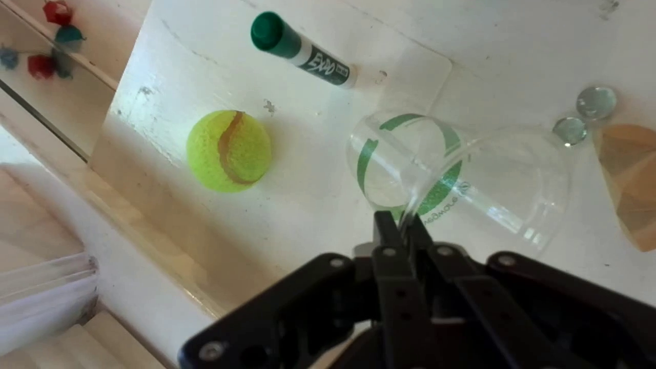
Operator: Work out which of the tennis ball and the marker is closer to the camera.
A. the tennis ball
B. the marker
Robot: B. the marker
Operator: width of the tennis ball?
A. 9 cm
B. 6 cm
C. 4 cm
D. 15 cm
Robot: B. 6 cm
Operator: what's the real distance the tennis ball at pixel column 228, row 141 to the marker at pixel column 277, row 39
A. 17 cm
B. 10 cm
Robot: B. 10 cm
